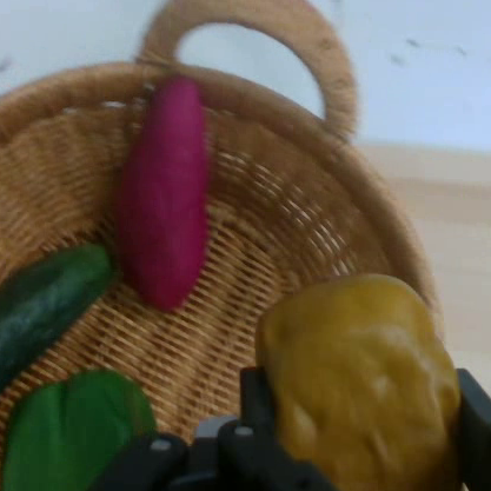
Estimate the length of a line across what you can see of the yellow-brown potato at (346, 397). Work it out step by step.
Actual span: about 4.1 cm
Edges: (276, 403), (458, 390)
Span in the image = sqrt((458 - 276)^2 + (403 - 390)^2) = 182 px
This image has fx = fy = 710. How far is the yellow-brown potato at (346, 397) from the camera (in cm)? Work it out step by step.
Distance = focal length * actual span / span in the image = 710 * 4.1 / 182 = 16.0 cm
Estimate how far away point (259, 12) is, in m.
0.316
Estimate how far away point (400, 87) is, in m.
0.414
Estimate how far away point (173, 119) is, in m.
0.327
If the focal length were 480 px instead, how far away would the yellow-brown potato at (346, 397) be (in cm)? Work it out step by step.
Distance = focal length * actual span / span in the image = 480 * 4.1 / 182 = 10.8 cm
